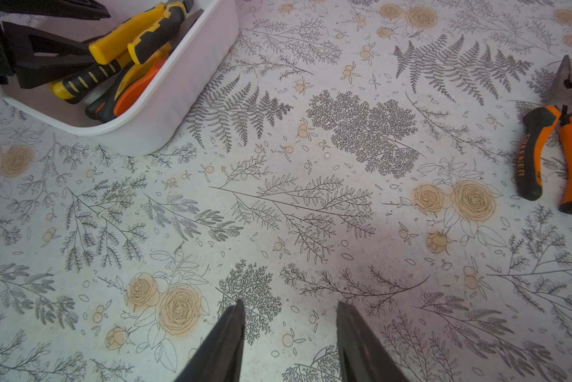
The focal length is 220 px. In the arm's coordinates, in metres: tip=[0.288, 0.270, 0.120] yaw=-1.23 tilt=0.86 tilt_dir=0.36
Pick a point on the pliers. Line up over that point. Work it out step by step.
Pliers: pixel (541, 120)
Going straight down, the gripper lands at: (290, 307)
Offset right in the picture ≈ 0.244 m
Offset up in the picture ≈ 0.158 m
Picture right, in the arm's axes = (cos(yaw), sin(yaw)) = (cos(-1.23), sin(-1.23)) = (0.334, -0.942)
Picture up, in the arm's axes = (-sin(yaw), cos(yaw)) = (0.942, 0.334)
Move = offset right × picture right + offset up × picture up = 0.244 × (0.334, -0.942) + 0.158 × (0.942, 0.334) = (0.230, -0.177) m
Goal = tip + move = (0.288, 0.270) + (0.230, -0.177) = (0.518, 0.093) m
Distance to move = √(0.230² + (-0.177)²) = 0.290 m
Lined up already (within 0.02 m)? 0.290 ≥ 0.02, so no
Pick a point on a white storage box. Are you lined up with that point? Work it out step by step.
White storage box: pixel (142, 129)
Going straight down, the gripper lands at: (290, 307)
Offset right in the picture ≈ -0.136 m
Offset up in the picture ≈ 0.137 m
Picture right, in the arm's axes = (cos(yaw), sin(yaw)) = (cos(-1.23), sin(-1.23)) = (0.334, -0.942)
Picture up, in the arm's axes = (-sin(yaw), cos(yaw)) = (0.942, 0.334)
Move = offset right × picture right + offset up × picture up = -0.136 × (0.334, -0.942) + 0.137 × (0.942, 0.334) = (0.084, 0.174) m
Goal = tip + move = (0.288, 0.270) + (0.084, 0.174) = (0.372, 0.444) m
Distance to move = √(0.084² + 0.174²) = 0.193 m
Lined up (within 0.02 m)? 0.193 ≥ 0.02, so no
